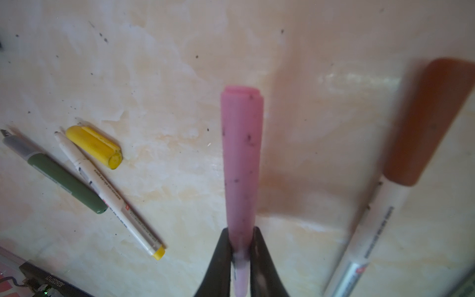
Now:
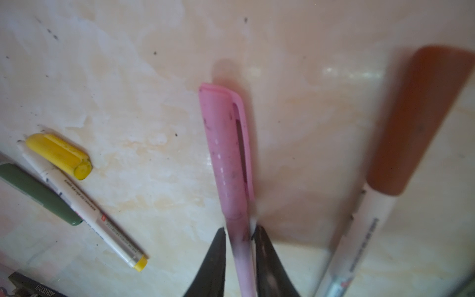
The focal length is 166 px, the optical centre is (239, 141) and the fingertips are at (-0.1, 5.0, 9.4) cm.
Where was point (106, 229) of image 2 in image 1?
[129, 218]
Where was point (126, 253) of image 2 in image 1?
[146, 241]
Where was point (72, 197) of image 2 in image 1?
[100, 186]
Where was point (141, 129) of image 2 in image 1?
[175, 124]
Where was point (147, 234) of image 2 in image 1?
[168, 223]
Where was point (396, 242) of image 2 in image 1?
[408, 232]
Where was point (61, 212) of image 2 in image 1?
[87, 200]
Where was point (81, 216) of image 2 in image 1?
[108, 204]
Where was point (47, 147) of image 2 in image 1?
[85, 138]
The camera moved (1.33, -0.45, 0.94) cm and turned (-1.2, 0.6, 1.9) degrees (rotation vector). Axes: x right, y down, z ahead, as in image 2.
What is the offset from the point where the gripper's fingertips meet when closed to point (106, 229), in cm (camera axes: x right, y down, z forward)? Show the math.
Match in image 1: (129, 218)
Lens distortion: small
Corrected for the turn = (129, 218) rotated by (1.2, -0.6, -1.9) degrees = (130, 218)
Parallax in x = 130 − 106 = 24 px
Pixels from centre = 130 − 239 = -109 px
Depth = (focal length × move right − pixels from centre × move ahead) ÷ parallax = (166 × 1.33 − (-109) × 0.94) ÷ 24 = (220.78 − (-102.46)) ÷ 24 = 323.24 ÷ 24 = 13.5 cm
Right of the camera ≈ -10.9 cm
Down from the camera ≈ 6.8 cm
Offset = (right, down, depth) − fingertips = (-10.9, 6.8, 13.5) − (-0.1, 5.0, 9.4) = (-10.8, 1.8, 4.1) cm
Between the fingers? no
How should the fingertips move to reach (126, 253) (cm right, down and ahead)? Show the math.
Match in image 1: (146, 241)
Lens distortion: small
Corrected for the turn = (146, 241) rotated by (1.2, -0.6, -1.9) degrees = (148, 240)
Parallax in x = 148 − 126 = 22 px
Pixels from centre = 148 − 239 = -91 px
Depth = (focal length × move right − pixels from centre × move ahead) ÷ parallax = (166 × 1.33 − (-91) × 0.94) ÷ 22 = (220.78 − (-85.54)) ÷ 22 = 306.32 ÷ 22 = 13.9 cm
Right of the camera ≈ -9.6 cm
Down from the camera ≈ 8.8 cm
Offset = (right, down, depth) − fingertips = (-9.6, 8.8, 13.9) − (-0.1, 5.0, 9.4) = (-9.5, 3.8, 4.5) cm
Between the fingers? no
